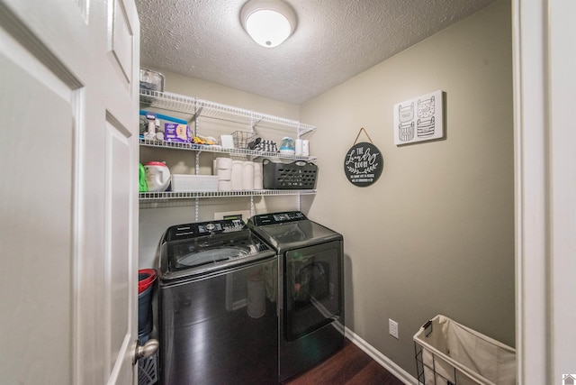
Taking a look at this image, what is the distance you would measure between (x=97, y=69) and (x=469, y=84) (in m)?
1.68

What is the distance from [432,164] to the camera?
52.4 inches

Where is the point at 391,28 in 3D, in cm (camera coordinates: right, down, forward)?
(65, -102, 125)

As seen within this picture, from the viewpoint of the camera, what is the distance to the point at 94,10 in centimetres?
40

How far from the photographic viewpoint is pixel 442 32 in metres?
1.27

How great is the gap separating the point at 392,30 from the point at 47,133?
1692 millimetres

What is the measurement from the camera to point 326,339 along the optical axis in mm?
1647

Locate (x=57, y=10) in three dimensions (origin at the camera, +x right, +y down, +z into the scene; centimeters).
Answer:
(-32, -25, 28)

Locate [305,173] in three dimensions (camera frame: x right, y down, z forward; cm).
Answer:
(18, -20, 206)

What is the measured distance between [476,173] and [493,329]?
866mm

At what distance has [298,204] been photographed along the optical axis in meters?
2.46

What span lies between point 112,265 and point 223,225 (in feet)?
4.14

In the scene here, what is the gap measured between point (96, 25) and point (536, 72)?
90cm

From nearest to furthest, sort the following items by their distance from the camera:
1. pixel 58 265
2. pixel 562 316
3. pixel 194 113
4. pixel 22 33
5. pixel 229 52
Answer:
1. pixel 22 33
2. pixel 58 265
3. pixel 562 316
4. pixel 229 52
5. pixel 194 113

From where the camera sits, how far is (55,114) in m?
0.28

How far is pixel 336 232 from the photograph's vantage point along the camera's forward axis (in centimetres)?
195

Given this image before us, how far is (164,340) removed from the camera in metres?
1.06

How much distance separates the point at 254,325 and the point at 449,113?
6.00ft

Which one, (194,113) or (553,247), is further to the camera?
(194,113)

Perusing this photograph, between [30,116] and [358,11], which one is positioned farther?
[358,11]

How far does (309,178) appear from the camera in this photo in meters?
2.10

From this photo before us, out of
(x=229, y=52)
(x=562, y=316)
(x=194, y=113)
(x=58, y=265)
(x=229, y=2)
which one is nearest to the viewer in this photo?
(x=58, y=265)

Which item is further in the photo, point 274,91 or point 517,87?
point 274,91
